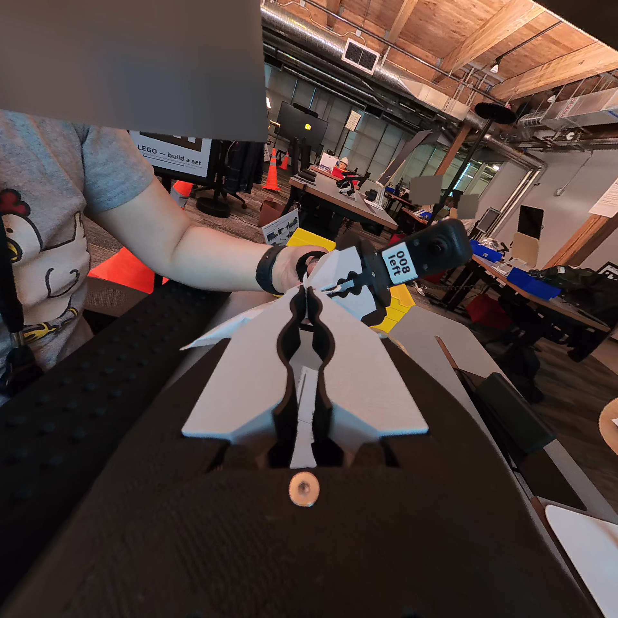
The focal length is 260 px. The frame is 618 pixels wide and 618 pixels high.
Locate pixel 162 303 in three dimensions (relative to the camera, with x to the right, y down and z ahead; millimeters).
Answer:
(-212, -9, 375)

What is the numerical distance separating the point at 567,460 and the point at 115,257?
5.858 feet

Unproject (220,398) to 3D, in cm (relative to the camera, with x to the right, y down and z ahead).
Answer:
(-2.5, 2.5, 7.2)

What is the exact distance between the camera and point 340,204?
162.3cm

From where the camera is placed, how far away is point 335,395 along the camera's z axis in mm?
73

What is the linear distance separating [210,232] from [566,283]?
2415mm

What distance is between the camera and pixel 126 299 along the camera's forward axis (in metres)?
0.505

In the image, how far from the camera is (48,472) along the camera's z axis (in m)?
0.186

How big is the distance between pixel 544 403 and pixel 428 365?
2427 mm

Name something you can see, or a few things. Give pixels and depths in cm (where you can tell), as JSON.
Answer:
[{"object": "bag", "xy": [227, 331]}, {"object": "dark box", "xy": [511, 414], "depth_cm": 45.4}, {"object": "yellow bin", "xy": [397, 301]}]

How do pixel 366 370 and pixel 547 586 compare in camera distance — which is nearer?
pixel 547 586

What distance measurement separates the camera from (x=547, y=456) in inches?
17.51

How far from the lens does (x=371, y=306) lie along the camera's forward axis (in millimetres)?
232

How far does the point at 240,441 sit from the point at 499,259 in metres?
3.310

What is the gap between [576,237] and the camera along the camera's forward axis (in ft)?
9.010

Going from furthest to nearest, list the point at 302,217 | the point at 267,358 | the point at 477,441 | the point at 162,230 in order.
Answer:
the point at 302,217 > the point at 162,230 > the point at 267,358 > the point at 477,441

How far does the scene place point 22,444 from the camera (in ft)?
0.634

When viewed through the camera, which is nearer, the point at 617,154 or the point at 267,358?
the point at 267,358
